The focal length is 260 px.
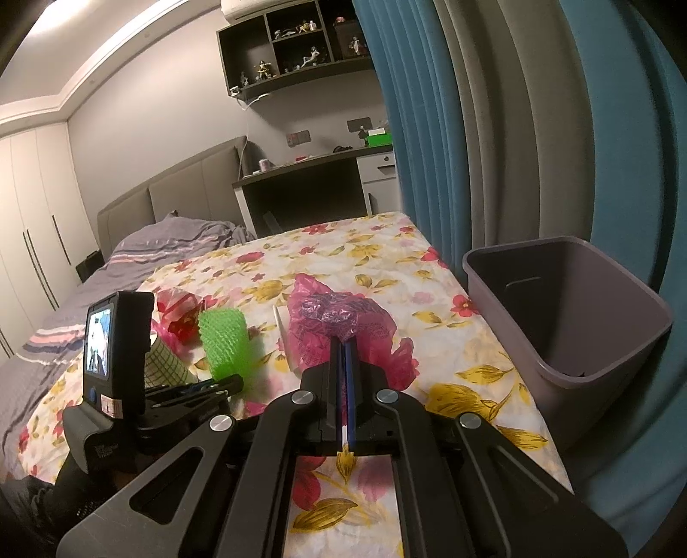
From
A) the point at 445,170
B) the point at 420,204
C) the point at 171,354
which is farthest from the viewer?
the point at 420,204

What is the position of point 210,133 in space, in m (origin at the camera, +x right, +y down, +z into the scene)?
(-1.029, -1.157, 1.658)

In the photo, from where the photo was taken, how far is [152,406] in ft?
0.41

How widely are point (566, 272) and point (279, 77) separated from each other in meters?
1.79

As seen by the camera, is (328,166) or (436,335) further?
(328,166)

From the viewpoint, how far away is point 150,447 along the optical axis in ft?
0.33

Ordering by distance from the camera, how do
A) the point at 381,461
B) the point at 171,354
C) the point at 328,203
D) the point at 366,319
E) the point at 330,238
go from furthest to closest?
the point at 328,203 → the point at 330,238 → the point at 171,354 → the point at 381,461 → the point at 366,319

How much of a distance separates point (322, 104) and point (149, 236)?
1.57 m

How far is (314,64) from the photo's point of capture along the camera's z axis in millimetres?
1306

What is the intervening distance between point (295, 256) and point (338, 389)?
1.522 ft

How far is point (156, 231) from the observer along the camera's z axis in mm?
1540

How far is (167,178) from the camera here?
1.64 m

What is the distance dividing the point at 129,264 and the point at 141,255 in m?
0.12

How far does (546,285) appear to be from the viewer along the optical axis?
1.069ft

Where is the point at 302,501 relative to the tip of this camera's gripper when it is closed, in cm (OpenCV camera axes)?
(-2.9, 12.0, 0.9)

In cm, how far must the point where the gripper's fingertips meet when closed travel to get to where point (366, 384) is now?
3.6

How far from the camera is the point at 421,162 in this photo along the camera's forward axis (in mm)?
883

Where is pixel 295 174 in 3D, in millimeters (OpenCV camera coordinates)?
(-295, -683, 1591)

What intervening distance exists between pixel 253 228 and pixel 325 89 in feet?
3.75

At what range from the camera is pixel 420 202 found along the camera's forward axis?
1.03 meters

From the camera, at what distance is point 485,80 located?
307 mm

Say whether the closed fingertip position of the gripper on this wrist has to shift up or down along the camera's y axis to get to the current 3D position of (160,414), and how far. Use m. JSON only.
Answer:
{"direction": "down", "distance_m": 0.045}

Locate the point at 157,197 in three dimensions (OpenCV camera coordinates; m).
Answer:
(-1.471, -0.668, 1.677)

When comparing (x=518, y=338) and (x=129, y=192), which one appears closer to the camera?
(x=518, y=338)

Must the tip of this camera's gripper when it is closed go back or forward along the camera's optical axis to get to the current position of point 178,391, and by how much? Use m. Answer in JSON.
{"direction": "forward", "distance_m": 0.060}

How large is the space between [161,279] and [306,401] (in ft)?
2.50

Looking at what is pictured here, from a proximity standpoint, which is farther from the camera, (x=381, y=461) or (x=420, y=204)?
(x=420, y=204)
